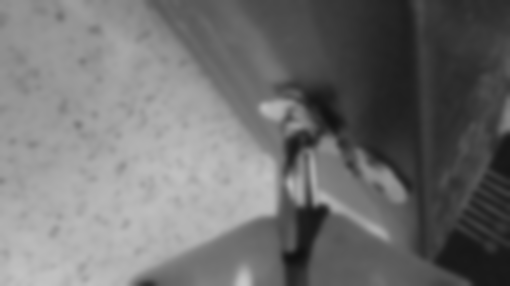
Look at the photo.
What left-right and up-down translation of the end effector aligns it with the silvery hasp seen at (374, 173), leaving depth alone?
Relative to where the gripper currently aims, the silvery hasp seen at (374, 173) lies 1.6 cm right and 2.0 cm up.
